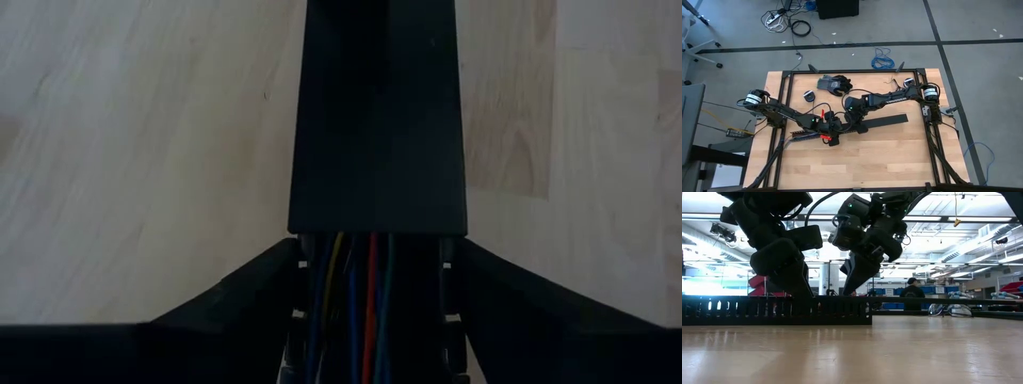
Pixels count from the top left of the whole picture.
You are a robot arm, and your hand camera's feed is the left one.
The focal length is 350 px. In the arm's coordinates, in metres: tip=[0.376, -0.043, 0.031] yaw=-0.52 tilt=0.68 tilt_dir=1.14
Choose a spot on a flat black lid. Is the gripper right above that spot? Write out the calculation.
Flat black lid: at (379, 127)
Going straight down, the gripper lands at: (375, 256)
Error right in the image ≈ 0.002 m
Error up in the image ≈ 0.033 m
Image right, in the arm's axes = (cos(yaw), sin(yaw)) = (cos(-0.52), sin(-0.52)) = (0.868, -0.497)
Image up, in the arm's axes = (-sin(yaw), cos(yaw)) = (0.497, 0.868)
Move = error right * image right + error up * image up = 0.002 * (0.868, -0.497) + 0.033 * (0.497, 0.868) = (0.018, 0.028) m
New position = tip + move = (0.376, -0.043) + (0.018, 0.028) = (0.394, -0.015) m
Distance to move = sqrt(0.018^2 + 0.028^2) = 0.033 m
Lined up (within 0.02 m)? 0.033 >= 0.02, so no
